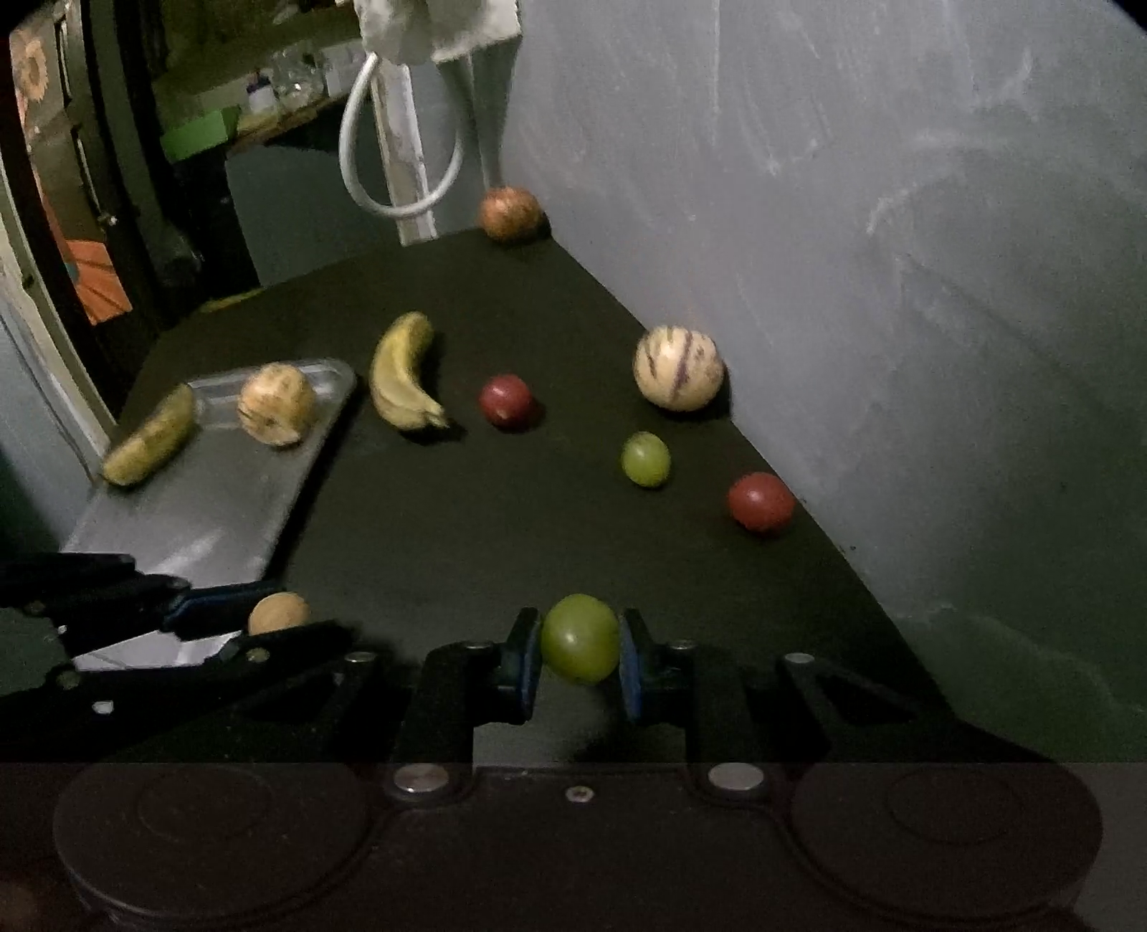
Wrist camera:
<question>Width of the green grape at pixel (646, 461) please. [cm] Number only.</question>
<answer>2.8</answer>
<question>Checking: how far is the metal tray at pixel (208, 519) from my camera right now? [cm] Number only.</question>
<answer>28.0</answer>
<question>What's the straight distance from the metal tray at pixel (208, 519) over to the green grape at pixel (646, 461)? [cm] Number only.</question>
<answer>27.0</answer>
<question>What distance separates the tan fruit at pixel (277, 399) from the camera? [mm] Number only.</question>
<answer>285</answer>
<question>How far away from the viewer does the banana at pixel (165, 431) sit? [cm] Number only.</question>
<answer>30.8</answer>
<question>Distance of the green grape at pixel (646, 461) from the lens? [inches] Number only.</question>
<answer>10.5</answer>
